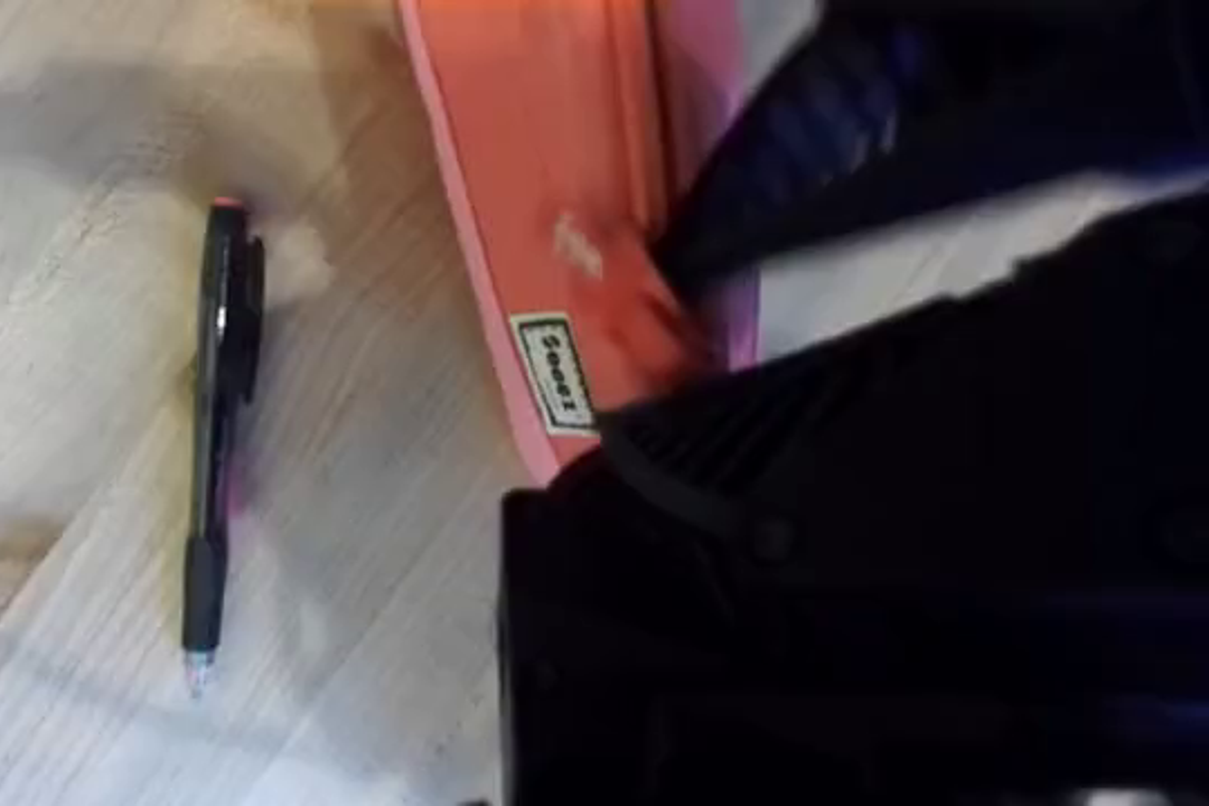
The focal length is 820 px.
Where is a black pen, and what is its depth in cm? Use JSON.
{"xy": [231, 280], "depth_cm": 22.2}
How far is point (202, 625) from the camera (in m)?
0.235
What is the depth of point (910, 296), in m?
0.297
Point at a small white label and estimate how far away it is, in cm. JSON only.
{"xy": [569, 404], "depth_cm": 22.1}
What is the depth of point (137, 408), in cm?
23.0
